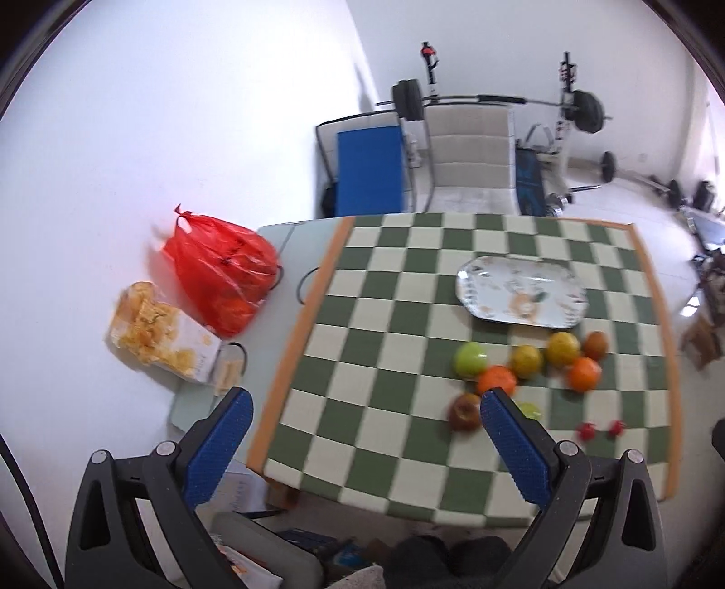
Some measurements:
Query: How far off is the surface at <155, 275> from whoever took this picture?
Result: 53.1 centimetres.
Query: Quick one: depth of the surface at <544, 276>?
Result: 48.6 centimetres.
Query: At what distance from the camera does the surface at <501, 290> appear?
Result: 50.3 centimetres.
Query: checking depth order, the surface at <421, 464> or the surface at <264, 386> nearer the camera?
Result: The surface at <421, 464>.
Query: Quick one: depth of the surface at <377, 268>?
Result: 62.7 centimetres.
Query: The surface at <132, 253>: more than 30 centimetres from the lens or not?
Result: Yep.
